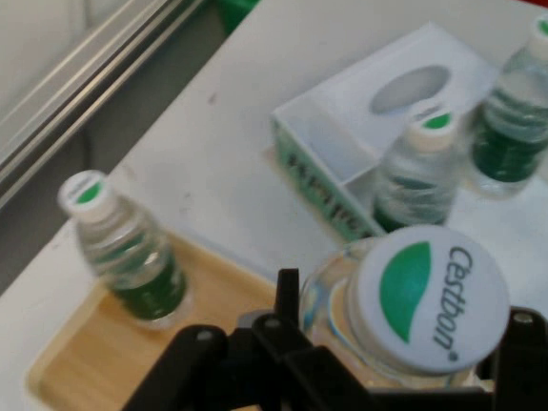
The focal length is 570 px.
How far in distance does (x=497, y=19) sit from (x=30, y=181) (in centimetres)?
60.5

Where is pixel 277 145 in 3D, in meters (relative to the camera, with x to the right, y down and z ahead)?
(0.004, -0.061, 0.579)

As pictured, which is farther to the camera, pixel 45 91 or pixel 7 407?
pixel 45 91

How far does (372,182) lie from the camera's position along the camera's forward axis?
1.629 ft

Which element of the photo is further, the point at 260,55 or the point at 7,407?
the point at 260,55

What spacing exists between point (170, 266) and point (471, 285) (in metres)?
0.343

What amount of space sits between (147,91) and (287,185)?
1.415 ft

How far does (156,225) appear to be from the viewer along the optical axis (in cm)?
43.6

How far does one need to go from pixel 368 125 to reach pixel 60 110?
0.394 metres

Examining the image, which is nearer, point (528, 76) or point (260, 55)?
point (528, 76)

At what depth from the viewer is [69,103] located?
714 millimetres

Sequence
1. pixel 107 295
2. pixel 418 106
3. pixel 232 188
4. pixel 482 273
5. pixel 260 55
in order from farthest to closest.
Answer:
pixel 260 55 → pixel 232 188 → pixel 107 295 → pixel 418 106 → pixel 482 273

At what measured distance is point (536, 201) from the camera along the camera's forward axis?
55.3cm

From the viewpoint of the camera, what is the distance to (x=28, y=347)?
1.732ft

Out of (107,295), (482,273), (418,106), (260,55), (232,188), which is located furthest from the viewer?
(260,55)

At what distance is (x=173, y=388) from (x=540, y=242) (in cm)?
49.5

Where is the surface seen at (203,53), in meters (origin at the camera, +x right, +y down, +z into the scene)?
(-0.125, -0.270, 1.021)

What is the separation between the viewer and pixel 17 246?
2.640 feet

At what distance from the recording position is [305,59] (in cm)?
68.5

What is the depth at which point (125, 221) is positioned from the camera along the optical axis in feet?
1.290

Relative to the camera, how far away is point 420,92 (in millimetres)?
569

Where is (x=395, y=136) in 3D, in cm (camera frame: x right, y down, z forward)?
(10.9, -6.1, 51.5)

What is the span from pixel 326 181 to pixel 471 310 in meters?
0.377
